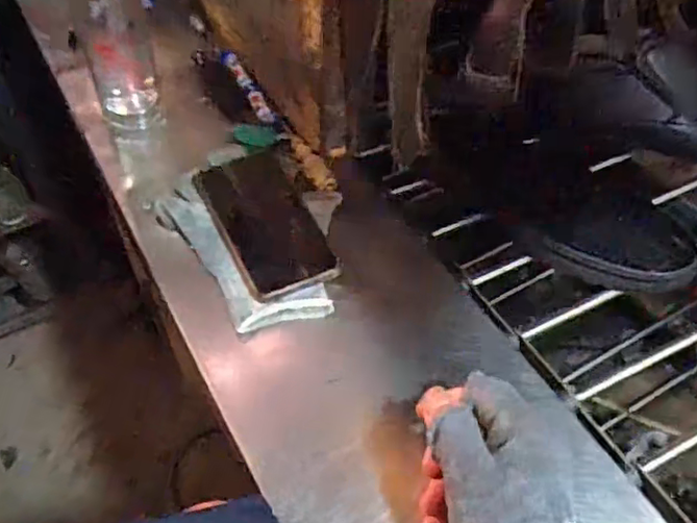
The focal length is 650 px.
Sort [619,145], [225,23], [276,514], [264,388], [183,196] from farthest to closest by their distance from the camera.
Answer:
[225,23]
[619,145]
[183,196]
[264,388]
[276,514]

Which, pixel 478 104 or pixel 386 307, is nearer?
pixel 386 307

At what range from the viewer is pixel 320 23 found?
524mm

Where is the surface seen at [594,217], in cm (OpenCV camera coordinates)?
(23.8, -4.3, 65.3)

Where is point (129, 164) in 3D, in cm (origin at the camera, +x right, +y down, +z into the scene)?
(-21.4, -9.5, 62.6)

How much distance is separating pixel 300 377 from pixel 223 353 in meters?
0.061

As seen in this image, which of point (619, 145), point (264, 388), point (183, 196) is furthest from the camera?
point (619, 145)

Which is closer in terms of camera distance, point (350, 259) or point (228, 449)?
point (228, 449)

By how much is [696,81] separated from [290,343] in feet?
1.502

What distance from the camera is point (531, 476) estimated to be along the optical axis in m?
0.371

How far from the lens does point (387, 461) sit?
454 millimetres

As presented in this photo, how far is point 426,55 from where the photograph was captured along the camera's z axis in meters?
0.576

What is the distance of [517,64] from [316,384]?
35.0cm

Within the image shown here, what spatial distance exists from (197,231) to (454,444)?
0.296 meters

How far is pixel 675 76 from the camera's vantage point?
2.077 feet

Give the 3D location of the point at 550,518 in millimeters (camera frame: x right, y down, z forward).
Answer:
(107, 136, 354)

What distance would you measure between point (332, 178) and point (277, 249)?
95 mm

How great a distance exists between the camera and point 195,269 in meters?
0.534

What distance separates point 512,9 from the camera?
23.07 inches

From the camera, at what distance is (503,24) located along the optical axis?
1.938 feet

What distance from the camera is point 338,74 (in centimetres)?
55.4

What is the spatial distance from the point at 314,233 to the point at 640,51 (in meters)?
0.352

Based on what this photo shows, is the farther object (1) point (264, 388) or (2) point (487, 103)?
(2) point (487, 103)
